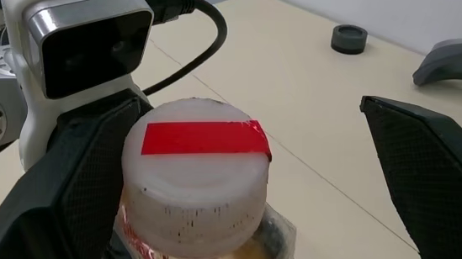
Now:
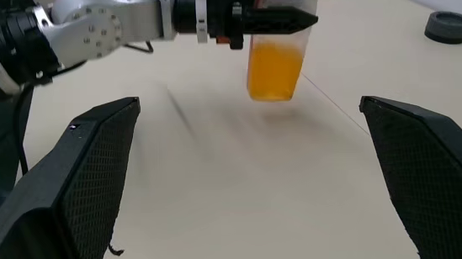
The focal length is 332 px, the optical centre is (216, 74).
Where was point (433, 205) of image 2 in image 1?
on the gripper
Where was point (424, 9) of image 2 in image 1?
[328, 22]
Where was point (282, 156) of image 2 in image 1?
hidden
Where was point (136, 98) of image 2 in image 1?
on the gripper
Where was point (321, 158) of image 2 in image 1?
hidden
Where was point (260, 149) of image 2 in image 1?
hidden
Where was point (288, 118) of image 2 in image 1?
hidden
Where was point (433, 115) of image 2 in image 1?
on the gripper
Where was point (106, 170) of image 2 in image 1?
on the gripper
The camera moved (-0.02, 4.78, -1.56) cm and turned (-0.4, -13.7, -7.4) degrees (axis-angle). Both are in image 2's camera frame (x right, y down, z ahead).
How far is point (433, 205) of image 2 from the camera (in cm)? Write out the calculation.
Same point in image 1: it moves with the camera, so can't triangulate
Depth by eye ≈ 6.9 cm
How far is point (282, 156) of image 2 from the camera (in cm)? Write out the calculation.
Same point in image 1: hidden, so can't triangulate
Depth by eye ≈ 32.8 cm
